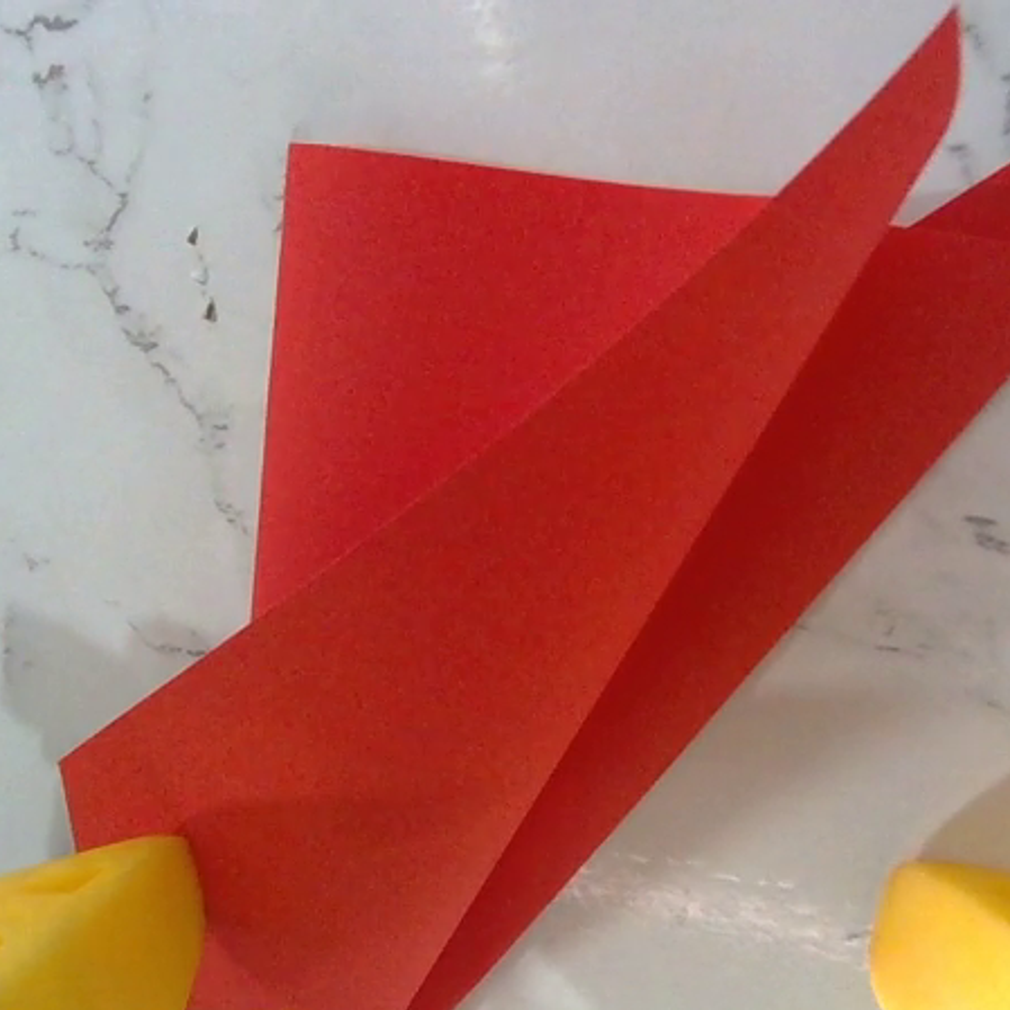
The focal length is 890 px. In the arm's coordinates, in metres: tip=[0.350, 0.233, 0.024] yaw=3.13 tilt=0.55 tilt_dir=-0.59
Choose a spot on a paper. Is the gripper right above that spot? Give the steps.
Paper: pixel (588, 426)
Where the gripper would land: (574, 865)
Error right in the picture ≈ 0.007 m
Error up in the picture ≈ 0.049 m
Picture right, in the arm's axes = (cos(yaw), sin(yaw)) = (cos(3.13), sin(3.13)) = (-1.000, 0.012)
Picture up, in the arm's axes = (-sin(yaw), cos(yaw)) = (-0.012, -1.000)
Move = error right * picture right + error up * picture up = 0.007 * (-1.000, 0.012) + 0.049 * (-0.012, -1.000) = (-0.008, -0.049) m
New position = tip + move = (0.350, 0.233) + (-0.008, -0.049) = (0.342, 0.184) m
Length of the move = sqrt((-0.008)^2 + (-0.049)^2) = 0.050 m
Lined up (within 0.02 m)? 0.050 >= 0.02, so no
